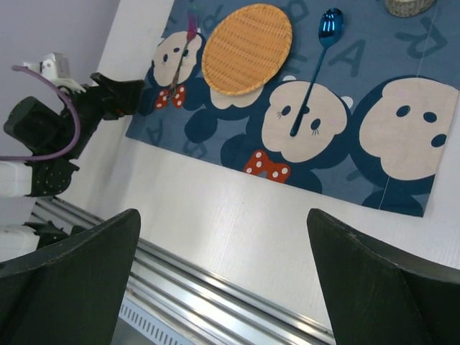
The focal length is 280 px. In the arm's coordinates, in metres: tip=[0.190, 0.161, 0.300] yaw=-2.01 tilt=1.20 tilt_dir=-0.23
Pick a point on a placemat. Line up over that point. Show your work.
Placemat: pixel (368, 145)
Going straight down, the gripper lands at: (323, 237)
Gap right in the picture ≈ 0.072 m
Gap up in the picture ≈ 0.123 m
Picture right, in the arm's axes = (cos(yaw), sin(yaw)) = (cos(-2.01), sin(-2.01)) = (-0.425, -0.905)
Picture up, in the arm's axes = (-sin(yaw), cos(yaw)) = (0.905, -0.425)
Move = gap right × picture right + gap up × picture up = 0.072 × (-0.425, -0.905) + 0.123 × (0.905, -0.425) = (0.081, -0.117) m
Goal = tip + move = (0.190, 0.161) + (0.081, -0.117) = (0.271, 0.044) m
Distance to move = √(0.081² + (-0.117)²) = 0.142 m
Lined up to begin with (within 0.02 m)? 0.142 ≥ 0.02, so no
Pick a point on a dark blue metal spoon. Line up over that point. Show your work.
Dark blue metal spoon: pixel (331, 24)
Going straight down, the gripper lands at: (323, 237)
Gap right in the picture ≈ 0.048 m
Gap up in the picture ≈ 0.317 m
Picture right, in the arm's axes = (cos(yaw), sin(yaw)) = (cos(-2.01), sin(-2.01)) = (-0.425, -0.905)
Picture up, in the arm's axes = (-sin(yaw), cos(yaw)) = (0.905, -0.425)
Move = gap right × picture right + gap up × picture up = 0.048 × (-0.425, -0.905) + 0.317 × (0.905, -0.425) = (0.266, -0.178) m
Goal = tip + move = (0.190, 0.161) + (0.266, -0.178) = (0.456, -0.017) m
Distance to move = √(0.266² + (-0.178)²) = 0.320 m
Lined up to begin with (within 0.02 m)? 0.320 ≥ 0.02, so no
